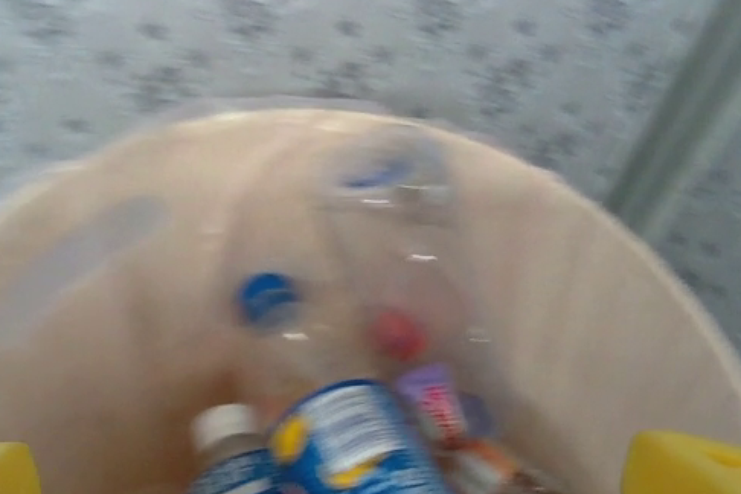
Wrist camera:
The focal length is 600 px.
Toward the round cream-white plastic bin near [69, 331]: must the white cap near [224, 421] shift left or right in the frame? left
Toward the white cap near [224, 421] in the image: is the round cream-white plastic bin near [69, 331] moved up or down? down
